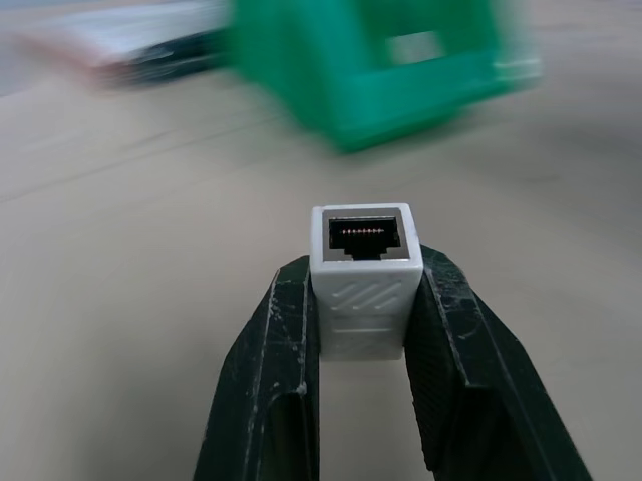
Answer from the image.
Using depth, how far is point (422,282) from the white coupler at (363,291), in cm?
1.1 centimeters
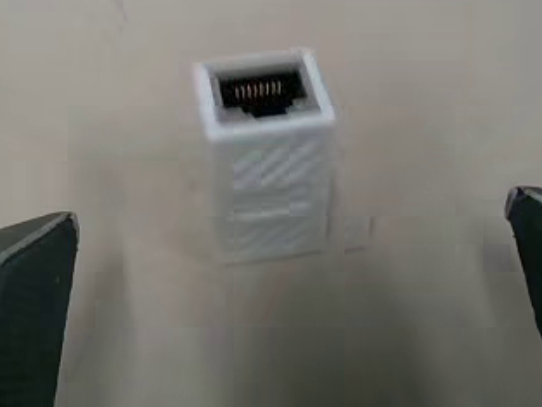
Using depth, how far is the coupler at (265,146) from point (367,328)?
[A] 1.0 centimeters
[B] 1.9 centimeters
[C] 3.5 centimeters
[C] 3.5 centimeters
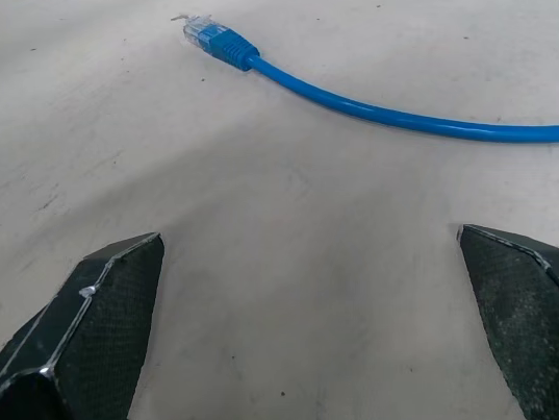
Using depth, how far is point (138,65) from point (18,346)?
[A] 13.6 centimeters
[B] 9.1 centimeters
[A] 13.6 centimeters
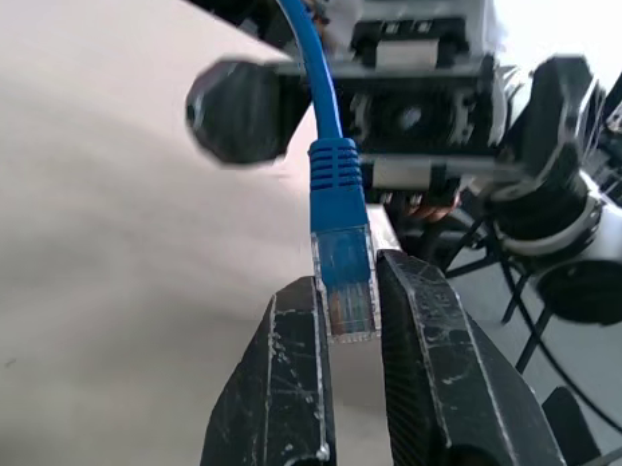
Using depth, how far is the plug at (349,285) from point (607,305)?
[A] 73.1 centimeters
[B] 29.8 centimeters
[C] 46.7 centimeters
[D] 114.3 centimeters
[B] 29.8 centimeters
